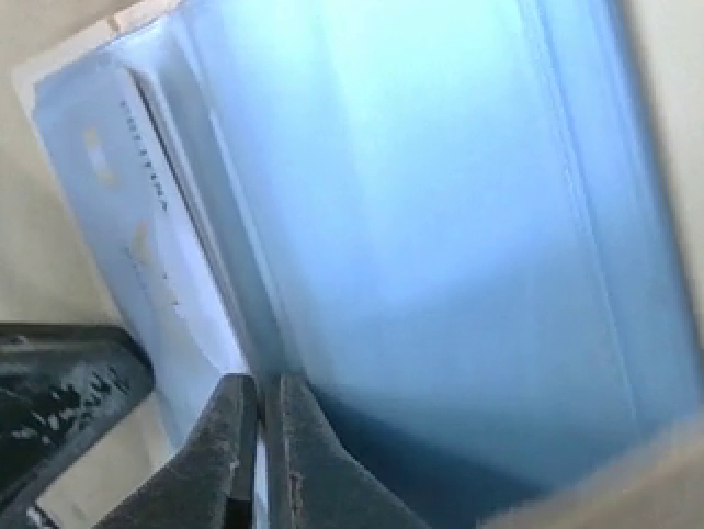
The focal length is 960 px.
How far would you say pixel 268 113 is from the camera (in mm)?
136

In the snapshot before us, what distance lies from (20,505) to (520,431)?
107 millimetres

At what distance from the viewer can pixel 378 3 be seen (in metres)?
0.116

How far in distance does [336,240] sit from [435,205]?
1.9cm

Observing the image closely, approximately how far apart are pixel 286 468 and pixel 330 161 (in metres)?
0.046

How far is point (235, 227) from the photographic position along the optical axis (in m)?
0.149

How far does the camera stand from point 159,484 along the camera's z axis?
0.096 m

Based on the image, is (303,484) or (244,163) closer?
(303,484)

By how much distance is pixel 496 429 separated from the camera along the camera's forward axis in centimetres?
12.6

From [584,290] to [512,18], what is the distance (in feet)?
0.101

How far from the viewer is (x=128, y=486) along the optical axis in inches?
9.74

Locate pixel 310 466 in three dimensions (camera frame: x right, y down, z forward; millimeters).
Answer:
(-5, 22, 102)

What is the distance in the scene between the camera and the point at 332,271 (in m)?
0.137

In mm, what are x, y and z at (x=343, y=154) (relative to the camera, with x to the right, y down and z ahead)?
(-2, -15, 129)

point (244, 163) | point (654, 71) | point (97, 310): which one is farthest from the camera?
point (97, 310)

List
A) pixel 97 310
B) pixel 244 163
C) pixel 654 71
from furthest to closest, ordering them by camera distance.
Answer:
pixel 97 310 → pixel 244 163 → pixel 654 71

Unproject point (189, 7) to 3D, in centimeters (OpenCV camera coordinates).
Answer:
(-2.5, -3.8, 14.2)

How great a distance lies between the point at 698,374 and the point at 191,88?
0.084 metres

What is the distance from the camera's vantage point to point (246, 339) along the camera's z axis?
15.5 centimetres

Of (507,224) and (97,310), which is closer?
(507,224)

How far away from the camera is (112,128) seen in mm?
167

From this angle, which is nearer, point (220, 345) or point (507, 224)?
point (507, 224)

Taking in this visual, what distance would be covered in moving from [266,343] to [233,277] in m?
0.012
